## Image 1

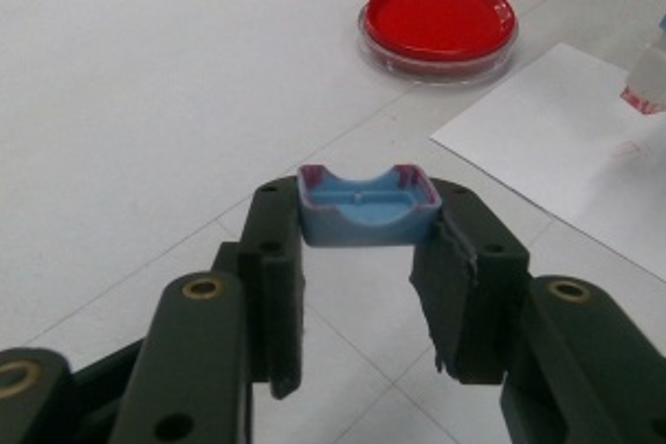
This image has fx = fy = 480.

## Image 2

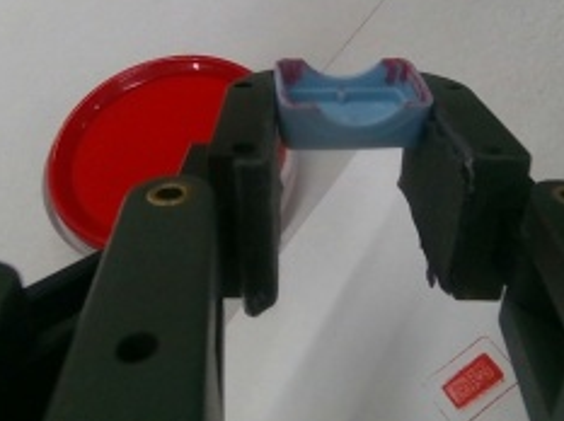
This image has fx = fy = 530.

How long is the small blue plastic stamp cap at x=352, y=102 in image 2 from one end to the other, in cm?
I'd say 2.3 cm.

